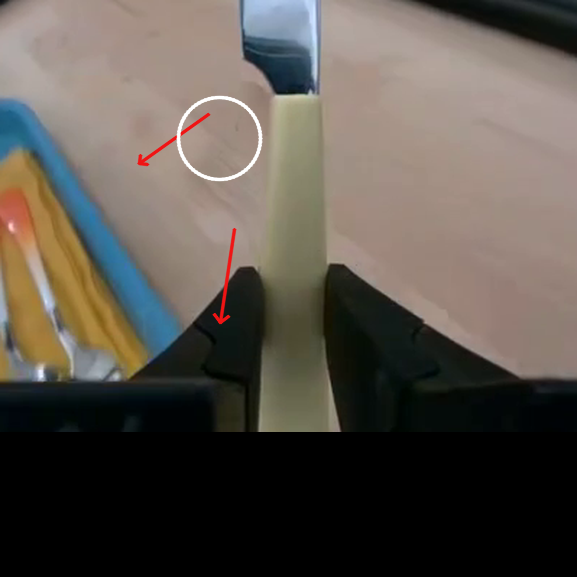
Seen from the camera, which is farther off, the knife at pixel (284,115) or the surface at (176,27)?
surface at (176,27)
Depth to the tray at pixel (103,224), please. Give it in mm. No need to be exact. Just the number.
238
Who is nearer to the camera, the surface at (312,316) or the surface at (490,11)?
surface at (312,316)
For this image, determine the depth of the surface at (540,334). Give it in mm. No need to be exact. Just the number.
187
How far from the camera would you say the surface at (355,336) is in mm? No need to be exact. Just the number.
77
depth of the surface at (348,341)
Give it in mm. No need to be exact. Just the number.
80
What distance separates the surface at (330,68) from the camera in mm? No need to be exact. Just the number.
298
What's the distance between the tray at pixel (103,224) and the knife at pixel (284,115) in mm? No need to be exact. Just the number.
167
